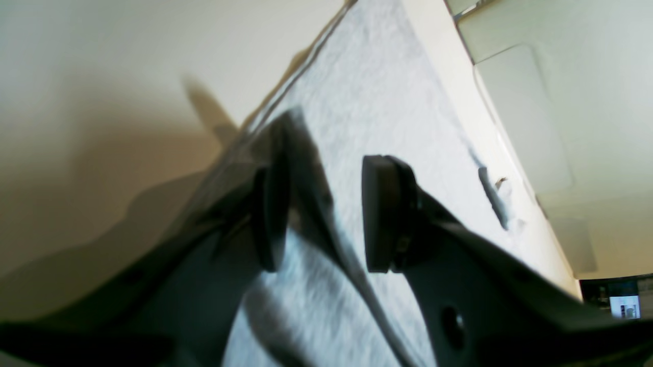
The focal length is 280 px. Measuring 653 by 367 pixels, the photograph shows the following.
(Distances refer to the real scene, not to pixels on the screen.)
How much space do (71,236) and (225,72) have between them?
0.250ft

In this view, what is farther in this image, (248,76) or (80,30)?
(248,76)

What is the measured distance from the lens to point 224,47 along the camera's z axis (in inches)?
4.45

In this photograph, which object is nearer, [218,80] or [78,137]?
[78,137]

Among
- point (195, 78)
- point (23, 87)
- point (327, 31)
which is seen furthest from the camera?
point (327, 31)

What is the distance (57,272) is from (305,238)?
0.082 meters

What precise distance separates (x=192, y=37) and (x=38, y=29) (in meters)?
0.043

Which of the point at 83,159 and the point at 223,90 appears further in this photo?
the point at 223,90

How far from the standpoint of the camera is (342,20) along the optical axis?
181 millimetres

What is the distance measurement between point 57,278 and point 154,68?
68mm

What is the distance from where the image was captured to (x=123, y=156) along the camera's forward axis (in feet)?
0.272

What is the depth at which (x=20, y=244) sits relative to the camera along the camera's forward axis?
0.065 meters

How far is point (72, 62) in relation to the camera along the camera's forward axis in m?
0.077

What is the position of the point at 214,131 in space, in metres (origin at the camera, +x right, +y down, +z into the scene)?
(-0.045, -0.021, 0.105)

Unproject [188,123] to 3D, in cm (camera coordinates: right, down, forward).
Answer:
(-5.1, -2.2, 9.9)

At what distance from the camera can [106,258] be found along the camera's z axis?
0.251ft

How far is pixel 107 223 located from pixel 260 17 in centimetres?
10.8

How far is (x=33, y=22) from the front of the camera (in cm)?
7.2

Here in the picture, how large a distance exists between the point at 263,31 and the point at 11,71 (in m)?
0.090

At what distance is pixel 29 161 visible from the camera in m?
0.068

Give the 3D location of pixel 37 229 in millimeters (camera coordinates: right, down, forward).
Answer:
(-74, 11, 68)

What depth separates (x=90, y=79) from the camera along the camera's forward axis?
0.079m

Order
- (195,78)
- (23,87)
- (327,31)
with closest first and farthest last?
(23,87) → (195,78) → (327,31)
